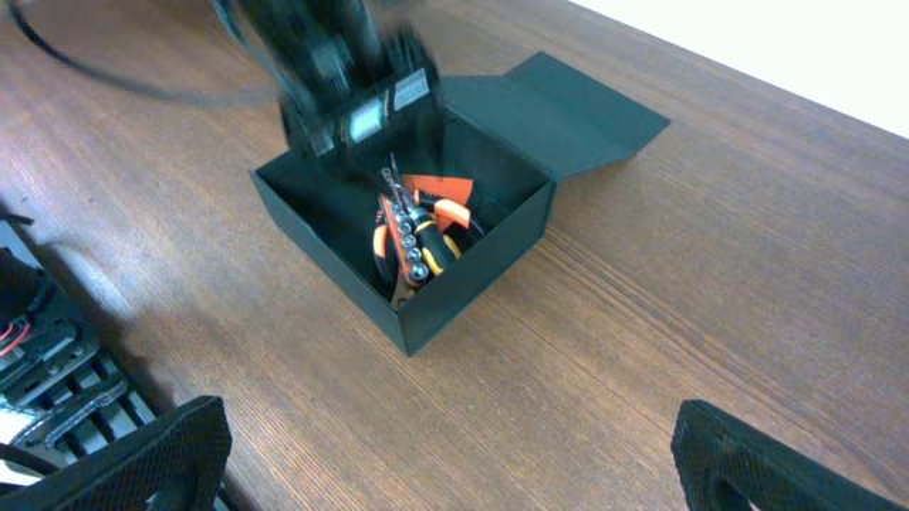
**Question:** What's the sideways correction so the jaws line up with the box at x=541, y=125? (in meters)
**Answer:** Something like 0.094 m to the right.

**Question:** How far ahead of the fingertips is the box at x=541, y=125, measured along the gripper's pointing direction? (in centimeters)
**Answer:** Approx. 43.1 cm.

